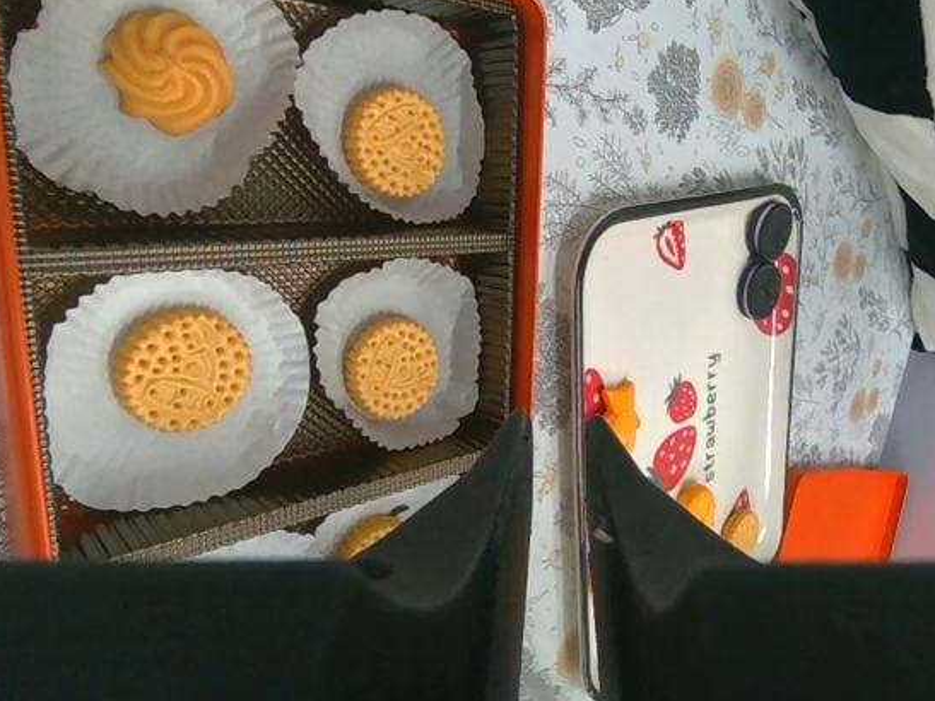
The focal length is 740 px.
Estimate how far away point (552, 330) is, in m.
0.439
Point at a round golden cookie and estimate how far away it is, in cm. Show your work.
Position in the image: (182, 356)
Edge pixels: (182, 310), (182, 431)
Span in the image = 431 − 310 = 121 px
True span ≈ 4.7 cm
Distance from the camera = focal length × true span / span in the image = 740 × 4.7 / 121 = 28.7 cm
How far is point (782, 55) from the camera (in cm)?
56.6
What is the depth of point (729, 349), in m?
0.578
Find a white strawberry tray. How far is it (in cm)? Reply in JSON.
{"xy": [670, 339], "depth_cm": 52.1}
